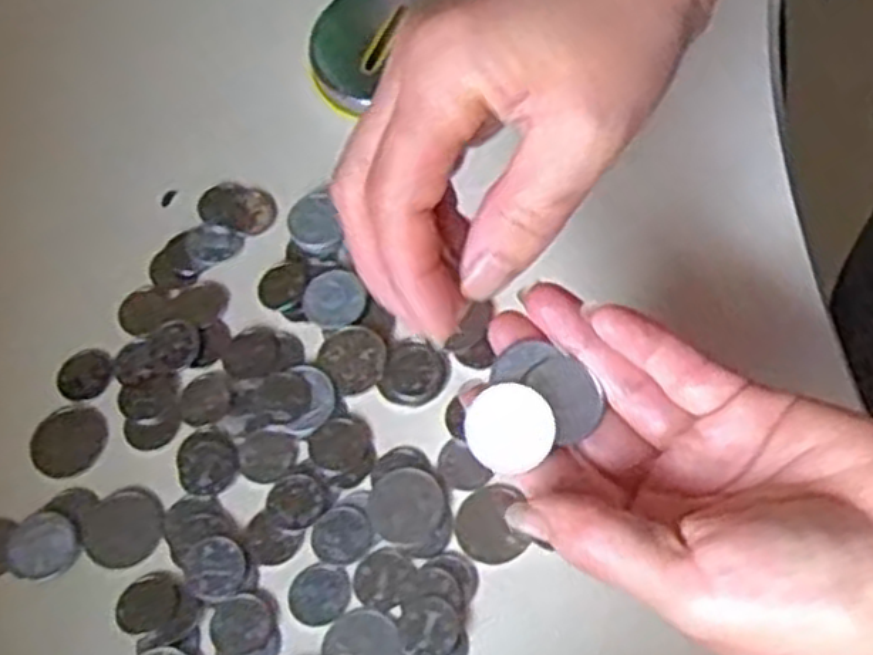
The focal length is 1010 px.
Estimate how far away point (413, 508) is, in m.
0.319
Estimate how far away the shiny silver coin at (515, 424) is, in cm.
27.6
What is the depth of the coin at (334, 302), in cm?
34.9
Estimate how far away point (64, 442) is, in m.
0.335
